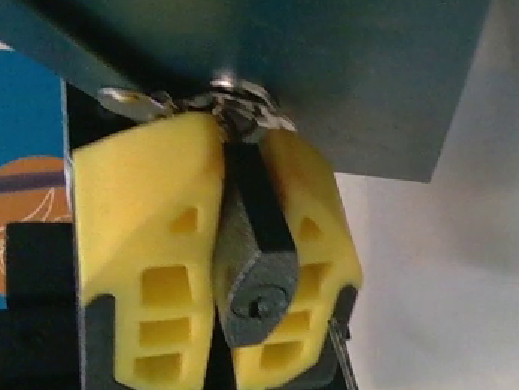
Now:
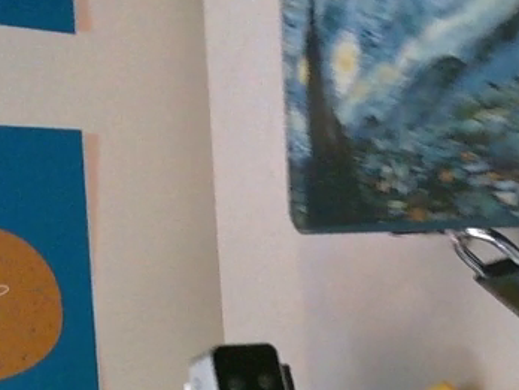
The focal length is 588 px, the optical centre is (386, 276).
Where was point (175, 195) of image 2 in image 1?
hidden
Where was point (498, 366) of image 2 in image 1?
[504, 379]
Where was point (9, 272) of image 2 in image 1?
hidden
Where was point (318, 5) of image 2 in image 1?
out of view
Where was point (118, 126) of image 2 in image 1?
hidden
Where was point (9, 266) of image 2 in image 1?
hidden
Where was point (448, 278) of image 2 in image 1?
[458, 259]
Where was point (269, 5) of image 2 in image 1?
out of view
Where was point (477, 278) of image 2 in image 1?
moved
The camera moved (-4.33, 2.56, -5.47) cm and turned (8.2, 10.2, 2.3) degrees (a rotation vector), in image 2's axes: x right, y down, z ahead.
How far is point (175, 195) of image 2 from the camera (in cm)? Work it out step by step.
Match in image 1: hidden, so can't triangulate
Depth by eye ≈ 69.4 cm
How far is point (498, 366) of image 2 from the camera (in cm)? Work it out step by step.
Match in image 1: (504, 379)
Lens distortion: small
Corrected for the turn = (504, 379) rotated by (-8.2, -10.2, -2.3) degrees = (406, 463)
Disparity in y = 463 - 366 = 97 px
Pixels from centre = 463 - 276 = 187 px
Depth = (focal length * move down - pixels from centre * move ahead) / disparity = (588 * 2.56 - 187 * (-5.47)) / 97 = (1505.28 - (-1022.89)) / 97 = 2528.17 / 97 = 26.1 cm
